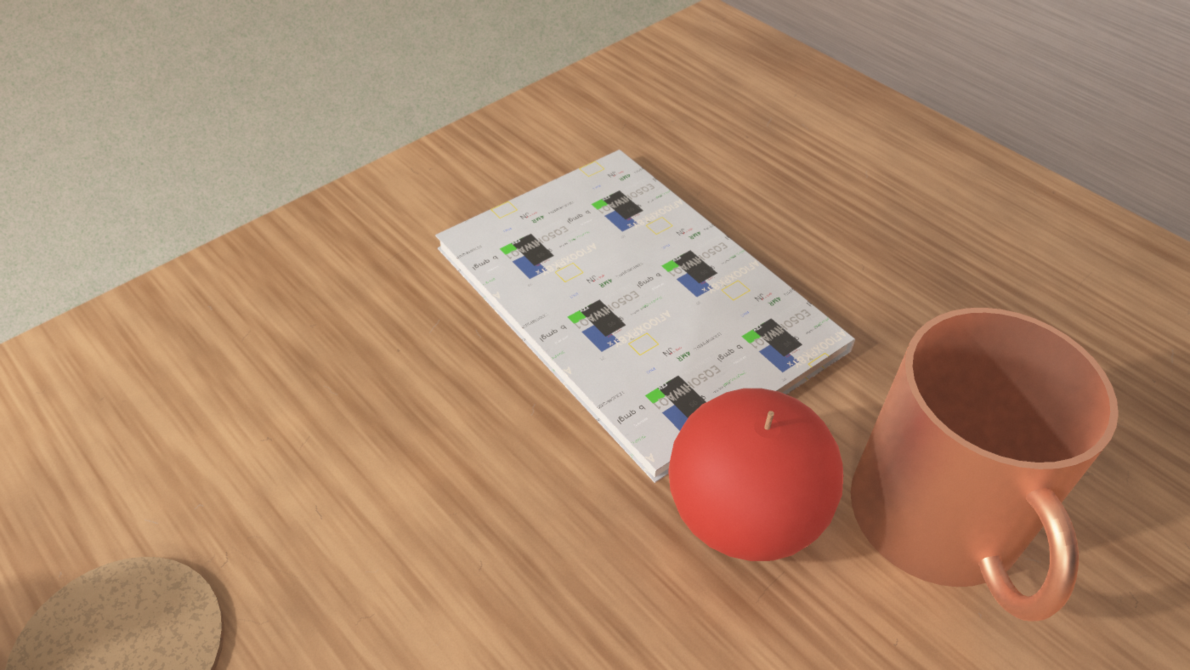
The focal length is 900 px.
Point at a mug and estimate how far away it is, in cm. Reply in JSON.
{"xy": [966, 489], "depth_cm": 36.3}
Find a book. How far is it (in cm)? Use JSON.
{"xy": [638, 302], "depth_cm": 51.8}
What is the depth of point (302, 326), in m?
0.52
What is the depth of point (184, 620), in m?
0.40
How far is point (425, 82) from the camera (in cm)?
230.2
